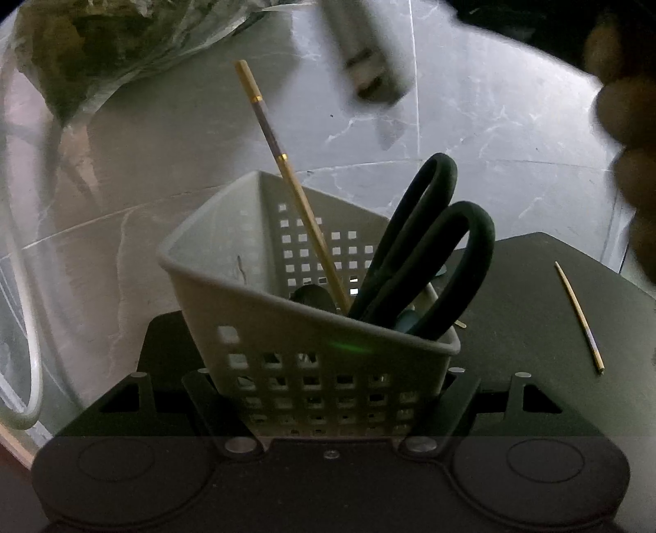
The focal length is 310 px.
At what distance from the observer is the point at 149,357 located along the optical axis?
295 mm

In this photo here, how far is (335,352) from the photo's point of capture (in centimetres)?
7.8

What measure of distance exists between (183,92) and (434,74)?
31.6 centimetres

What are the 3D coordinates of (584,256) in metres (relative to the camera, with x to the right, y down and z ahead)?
(0.476, -0.042, 0.424)

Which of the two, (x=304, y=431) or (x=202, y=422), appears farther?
(x=304, y=431)

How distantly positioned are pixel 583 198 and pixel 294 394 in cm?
79.5

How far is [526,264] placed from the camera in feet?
1.34

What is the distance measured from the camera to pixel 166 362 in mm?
286

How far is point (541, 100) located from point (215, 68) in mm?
534

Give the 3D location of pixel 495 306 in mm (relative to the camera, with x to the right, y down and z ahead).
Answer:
(197, 33, 326)

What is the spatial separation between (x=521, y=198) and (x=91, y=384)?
831 millimetres

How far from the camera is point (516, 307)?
320 millimetres

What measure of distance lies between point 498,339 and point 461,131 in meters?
0.30

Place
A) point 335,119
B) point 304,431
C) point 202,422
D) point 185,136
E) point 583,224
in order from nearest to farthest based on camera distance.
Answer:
point 202,422
point 304,431
point 185,136
point 335,119
point 583,224

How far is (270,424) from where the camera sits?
0.09 metres

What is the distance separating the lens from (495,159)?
41.5 centimetres

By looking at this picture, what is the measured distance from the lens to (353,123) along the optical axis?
33.4 centimetres

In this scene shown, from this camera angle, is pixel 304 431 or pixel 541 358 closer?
pixel 304 431

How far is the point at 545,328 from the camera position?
282 millimetres

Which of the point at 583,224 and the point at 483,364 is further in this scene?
the point at 583,224

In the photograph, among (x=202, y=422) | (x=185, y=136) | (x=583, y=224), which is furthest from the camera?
(x=583, y=224)

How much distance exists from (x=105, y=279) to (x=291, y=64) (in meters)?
0.35

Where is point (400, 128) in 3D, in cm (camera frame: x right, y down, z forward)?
(8.9, -19.4, 35.3)
